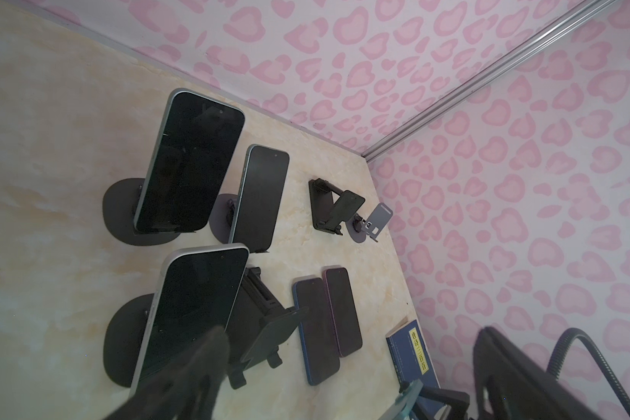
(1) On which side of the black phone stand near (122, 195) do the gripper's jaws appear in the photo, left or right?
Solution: right
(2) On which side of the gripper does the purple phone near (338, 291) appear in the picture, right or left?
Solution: left
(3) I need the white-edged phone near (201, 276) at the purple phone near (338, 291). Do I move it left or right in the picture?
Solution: right
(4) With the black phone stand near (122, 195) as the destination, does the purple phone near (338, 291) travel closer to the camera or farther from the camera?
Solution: closer
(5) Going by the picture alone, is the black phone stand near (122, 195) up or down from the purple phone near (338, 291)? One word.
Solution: up
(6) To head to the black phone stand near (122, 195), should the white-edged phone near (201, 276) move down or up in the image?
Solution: up
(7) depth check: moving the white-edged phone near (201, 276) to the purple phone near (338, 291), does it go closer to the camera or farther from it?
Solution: farther
